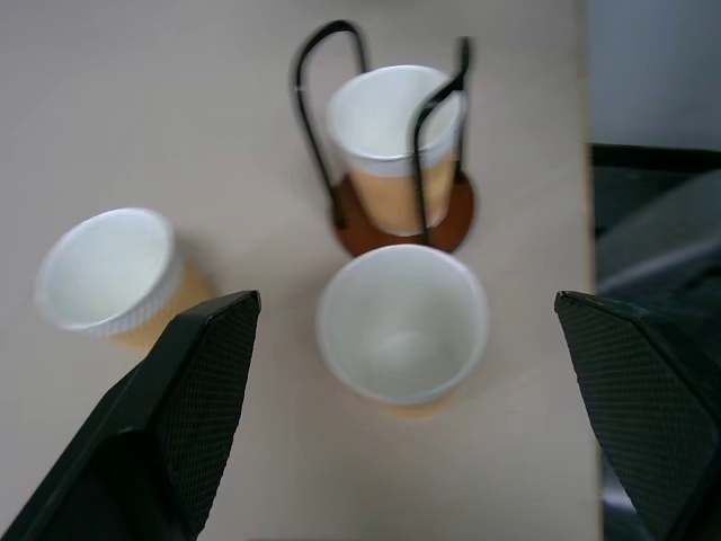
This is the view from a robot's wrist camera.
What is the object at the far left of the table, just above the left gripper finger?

A paper cup

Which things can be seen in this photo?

Three paper cups, a holder with black loops and a brown base, a pale table and two dark gripper fingers are in view.

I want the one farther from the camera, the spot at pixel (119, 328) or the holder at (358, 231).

The holder at (358, 231).

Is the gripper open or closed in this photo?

Open

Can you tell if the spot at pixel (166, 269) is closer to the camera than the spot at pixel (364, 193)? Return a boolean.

True

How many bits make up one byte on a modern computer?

One byte is made up of eight bits.

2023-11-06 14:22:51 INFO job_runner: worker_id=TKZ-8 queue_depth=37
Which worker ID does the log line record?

The log line records the worker ID TKZ-8.

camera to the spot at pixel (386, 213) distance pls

28.0 cm.

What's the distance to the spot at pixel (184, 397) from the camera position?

6.6 cm.

